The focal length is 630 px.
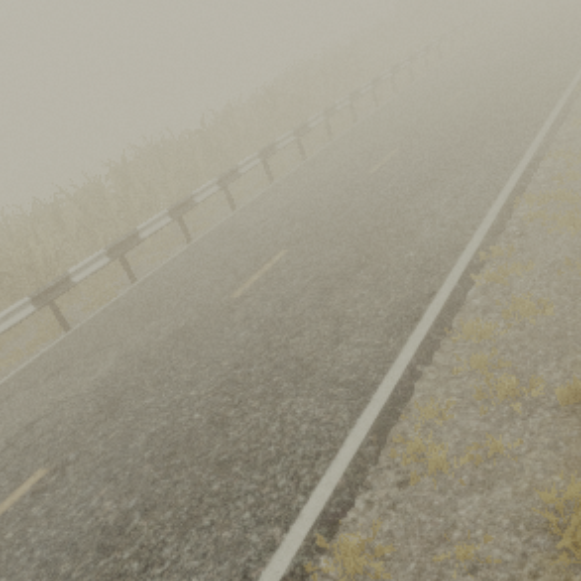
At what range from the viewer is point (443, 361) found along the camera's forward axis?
6887 mm

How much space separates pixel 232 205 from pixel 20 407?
8.97 metres

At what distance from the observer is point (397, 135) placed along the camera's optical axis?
57.8 ft

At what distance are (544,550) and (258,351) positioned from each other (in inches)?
190

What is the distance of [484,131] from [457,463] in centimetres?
1135

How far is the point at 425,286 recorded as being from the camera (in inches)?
335

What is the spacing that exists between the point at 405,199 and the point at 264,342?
5.07 m

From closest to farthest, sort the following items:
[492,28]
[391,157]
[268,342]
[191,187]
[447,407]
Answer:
[447,407] → [268,342] → [391,157] → [191,187] → [492,28]

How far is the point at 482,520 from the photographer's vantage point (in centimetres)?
456

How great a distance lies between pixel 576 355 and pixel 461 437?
1.58m

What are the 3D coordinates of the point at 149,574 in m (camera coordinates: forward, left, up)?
(5.11, 1.16, -2.36)

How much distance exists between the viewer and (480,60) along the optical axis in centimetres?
2505

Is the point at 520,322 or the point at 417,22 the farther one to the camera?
the point at 417,22

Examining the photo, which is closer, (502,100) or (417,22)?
(502,100)

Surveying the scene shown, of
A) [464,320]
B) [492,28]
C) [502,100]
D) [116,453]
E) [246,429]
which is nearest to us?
[246,429]

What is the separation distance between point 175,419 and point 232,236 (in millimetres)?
7182

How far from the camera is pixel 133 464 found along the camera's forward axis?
6756mm

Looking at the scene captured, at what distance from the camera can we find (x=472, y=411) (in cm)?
590

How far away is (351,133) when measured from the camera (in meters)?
20.6

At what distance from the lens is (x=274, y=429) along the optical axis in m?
6.50

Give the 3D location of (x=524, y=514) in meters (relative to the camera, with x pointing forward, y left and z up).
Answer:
(4.46, -1.80, -1.71)

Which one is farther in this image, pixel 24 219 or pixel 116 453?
pixel 24 219
